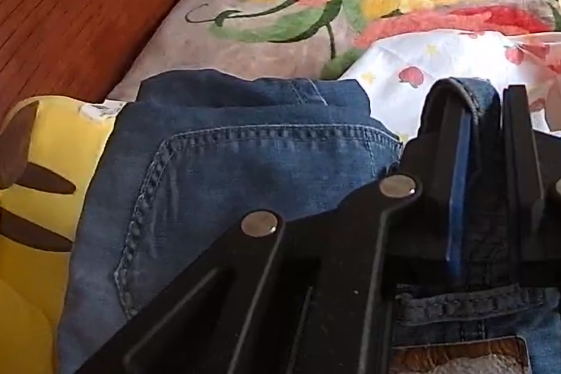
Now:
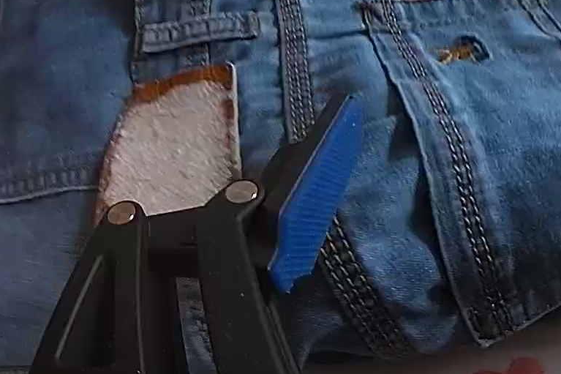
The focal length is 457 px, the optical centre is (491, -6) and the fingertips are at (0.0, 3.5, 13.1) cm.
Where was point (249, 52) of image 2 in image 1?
[530, 319]
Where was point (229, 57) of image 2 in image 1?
[511, 326]
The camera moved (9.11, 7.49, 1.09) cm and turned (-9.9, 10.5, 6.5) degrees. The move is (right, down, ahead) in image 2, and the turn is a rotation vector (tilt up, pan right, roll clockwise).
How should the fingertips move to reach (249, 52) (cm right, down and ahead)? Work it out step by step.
In image 1: (530, 319)
Lens distortion: too large to triangulate
Depth ~ 15.1 cm
Right of the camera ~ -9.0 cm
Down from the camera ~ 2.1 cm
From the fingertips = (right, down, depth) - fingertips = (-9.0, 2.1, 15.1) - (0.0, 3.5, 13.1) = (-9.0, -1.4, 2.0) cm
Between the fingers? no
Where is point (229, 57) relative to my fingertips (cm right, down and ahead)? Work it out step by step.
In image 1: (511, 326)
Lens distortion: too large to triangulate
Depth ~ 14.8 cm
Right of the camera ~ -9.7 cm
Down from the camera ~ 2.3 cm
From the fingertips = (right, down, depth) - fingertips = (-9.7, 2.3, 14.8) - (0.0, 3.5, 13.1) = (-9.7, -1.2, 1.7) cm
Between the fingers? no
